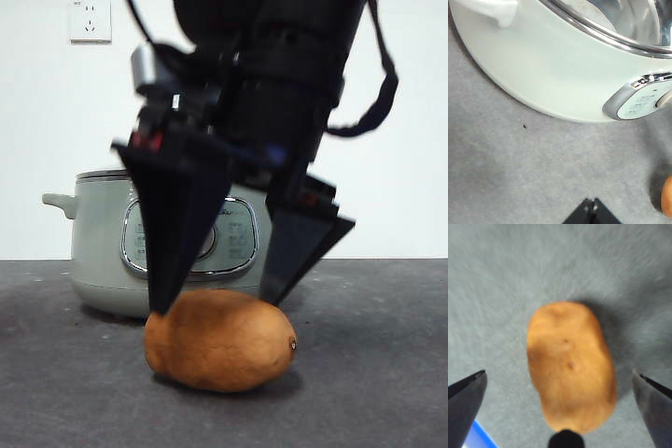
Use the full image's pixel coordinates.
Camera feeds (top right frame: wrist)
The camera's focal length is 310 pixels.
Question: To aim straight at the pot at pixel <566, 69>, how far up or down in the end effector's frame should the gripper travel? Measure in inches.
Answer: 1.7 inches up in the tool frame.

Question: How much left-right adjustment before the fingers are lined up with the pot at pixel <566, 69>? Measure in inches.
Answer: 0.8 inches left or so.

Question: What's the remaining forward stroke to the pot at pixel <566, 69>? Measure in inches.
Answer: 5.2 inches along the approach axis.

